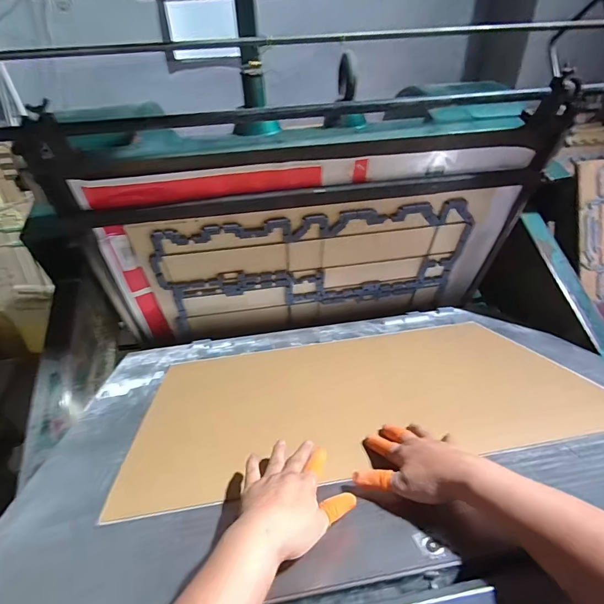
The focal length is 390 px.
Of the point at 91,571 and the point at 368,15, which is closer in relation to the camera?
the point at 91,571

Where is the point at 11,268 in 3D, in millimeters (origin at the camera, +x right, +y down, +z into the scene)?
(-1558, -179, 2084)

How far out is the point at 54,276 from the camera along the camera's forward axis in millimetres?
850

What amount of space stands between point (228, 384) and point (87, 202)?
1.437ft

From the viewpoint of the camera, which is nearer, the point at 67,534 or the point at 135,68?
the point at 67,534

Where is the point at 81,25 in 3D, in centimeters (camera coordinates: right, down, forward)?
(-100.0, -125.5, 175.9)

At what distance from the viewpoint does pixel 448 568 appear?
1.211ft

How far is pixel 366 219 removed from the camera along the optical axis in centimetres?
82.9

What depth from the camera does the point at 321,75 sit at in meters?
1.96

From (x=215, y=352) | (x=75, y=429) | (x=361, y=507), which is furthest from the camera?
(x=215, y=352)

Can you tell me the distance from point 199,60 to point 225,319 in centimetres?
153.7

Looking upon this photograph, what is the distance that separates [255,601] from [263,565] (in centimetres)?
2.5

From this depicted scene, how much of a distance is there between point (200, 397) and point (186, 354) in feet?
0.79

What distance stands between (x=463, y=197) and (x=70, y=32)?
1949 mm

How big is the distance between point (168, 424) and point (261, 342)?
1.191ft

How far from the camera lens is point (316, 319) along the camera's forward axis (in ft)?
3.60

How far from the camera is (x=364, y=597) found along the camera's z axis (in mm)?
359

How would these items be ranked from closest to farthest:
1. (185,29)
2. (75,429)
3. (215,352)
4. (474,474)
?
(474,474) < (75,429) < (215,352) < (185,29)

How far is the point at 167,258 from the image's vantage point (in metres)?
0.84

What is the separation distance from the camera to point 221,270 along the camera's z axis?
0.89 meters

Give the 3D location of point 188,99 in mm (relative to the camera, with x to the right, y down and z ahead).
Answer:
(-606, -1078, 2065)

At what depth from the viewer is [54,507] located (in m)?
0.47

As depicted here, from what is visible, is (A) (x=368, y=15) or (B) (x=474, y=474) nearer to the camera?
(B) (x=474, y=474)
